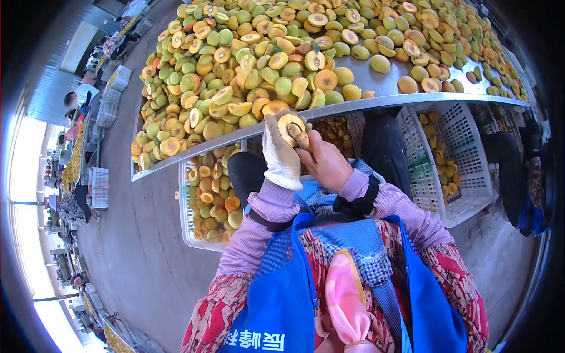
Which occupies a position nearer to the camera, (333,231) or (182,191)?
(333,231)

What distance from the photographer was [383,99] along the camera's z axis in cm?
35.9

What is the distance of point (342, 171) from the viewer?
278mm

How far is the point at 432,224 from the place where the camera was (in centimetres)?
21.5

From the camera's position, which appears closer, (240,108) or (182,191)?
(240,108)

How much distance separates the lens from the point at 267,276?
0.666 feet

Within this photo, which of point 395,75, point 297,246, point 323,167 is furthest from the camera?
point 395,75

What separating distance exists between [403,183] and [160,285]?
6.153 feet

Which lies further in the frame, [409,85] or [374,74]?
[374,74]

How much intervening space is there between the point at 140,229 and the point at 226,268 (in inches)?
61.24

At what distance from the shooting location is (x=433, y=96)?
0.309m

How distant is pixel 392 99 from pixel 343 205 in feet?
0.979

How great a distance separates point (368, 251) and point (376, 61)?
504 millimetres

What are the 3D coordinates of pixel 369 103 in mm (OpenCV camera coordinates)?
(215, -194, 370)

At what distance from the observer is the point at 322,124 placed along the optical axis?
2.703 ft

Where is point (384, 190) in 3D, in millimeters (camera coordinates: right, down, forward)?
(171, 12, 263)

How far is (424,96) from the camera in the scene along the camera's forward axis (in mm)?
319

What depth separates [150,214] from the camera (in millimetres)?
1200

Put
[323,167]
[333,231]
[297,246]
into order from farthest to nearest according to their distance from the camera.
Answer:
[323,167], [333,231], [297,246]

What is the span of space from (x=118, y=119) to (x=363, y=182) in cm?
280.5

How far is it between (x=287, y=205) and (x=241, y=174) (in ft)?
0.669

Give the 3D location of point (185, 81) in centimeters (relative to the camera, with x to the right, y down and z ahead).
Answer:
(-34.2, -36.3, 50.5)

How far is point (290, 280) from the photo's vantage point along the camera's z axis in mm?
179
